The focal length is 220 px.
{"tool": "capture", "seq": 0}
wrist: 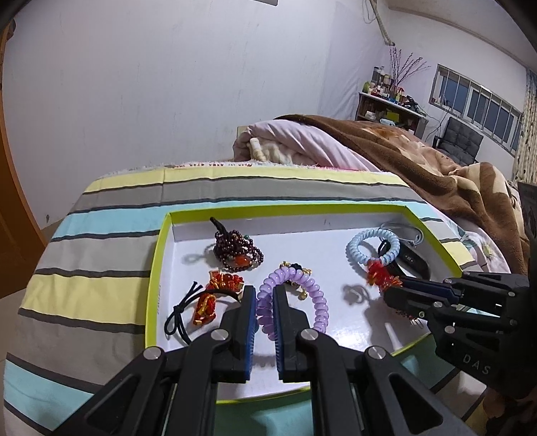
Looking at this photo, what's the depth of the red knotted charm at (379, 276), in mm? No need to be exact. About 159 mm.
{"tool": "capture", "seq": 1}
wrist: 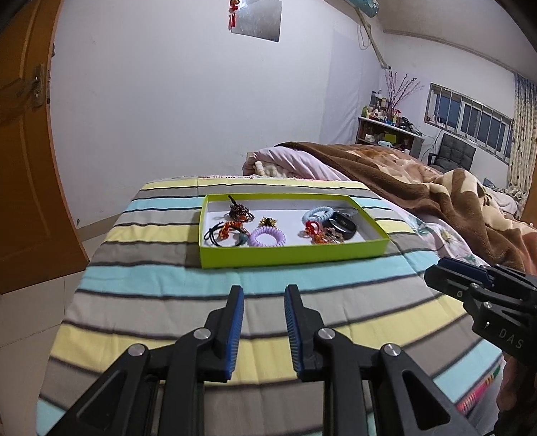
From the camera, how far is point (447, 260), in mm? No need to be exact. About 150 mm.
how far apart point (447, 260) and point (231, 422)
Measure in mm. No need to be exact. About 231 mm.
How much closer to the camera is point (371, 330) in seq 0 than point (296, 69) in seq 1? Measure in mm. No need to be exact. 1299 mm.
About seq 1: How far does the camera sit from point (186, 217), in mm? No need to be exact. About 362 mm.
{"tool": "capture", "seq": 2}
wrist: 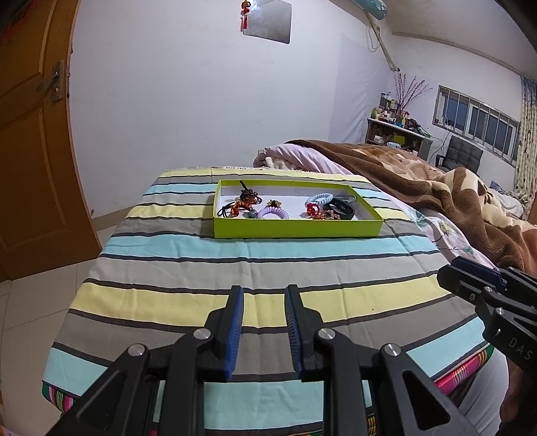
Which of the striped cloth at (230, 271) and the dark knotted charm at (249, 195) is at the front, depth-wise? The striped cloth.
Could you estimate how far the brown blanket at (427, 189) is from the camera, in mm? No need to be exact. About 712 mm.
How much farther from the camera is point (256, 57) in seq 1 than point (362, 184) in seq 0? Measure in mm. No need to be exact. 868 mm.
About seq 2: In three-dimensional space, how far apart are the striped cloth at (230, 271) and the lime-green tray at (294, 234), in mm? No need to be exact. About 115 mm.
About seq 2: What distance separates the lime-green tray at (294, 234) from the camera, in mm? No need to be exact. About 325 mm.
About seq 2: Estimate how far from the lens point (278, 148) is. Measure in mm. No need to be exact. About 868 mm.
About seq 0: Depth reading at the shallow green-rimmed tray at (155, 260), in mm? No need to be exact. About 135 mm.
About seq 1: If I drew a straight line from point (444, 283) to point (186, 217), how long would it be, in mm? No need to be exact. About 370 mm.
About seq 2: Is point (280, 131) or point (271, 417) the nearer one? Point (271, 417).
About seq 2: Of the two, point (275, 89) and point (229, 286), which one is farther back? Point (275, 89).
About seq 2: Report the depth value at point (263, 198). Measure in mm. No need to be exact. About 433 mm.
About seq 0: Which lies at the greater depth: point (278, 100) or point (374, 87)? Point (374, 87).
